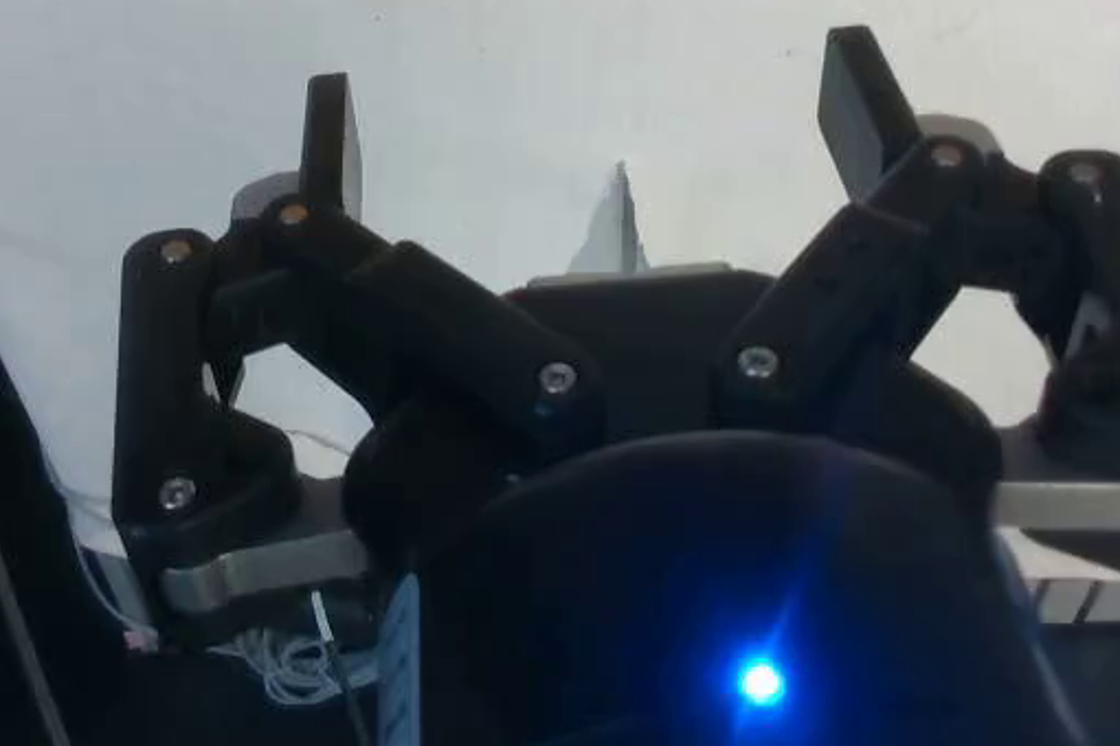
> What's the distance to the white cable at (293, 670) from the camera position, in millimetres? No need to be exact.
It's roughly 1056 millimetres from the lens.
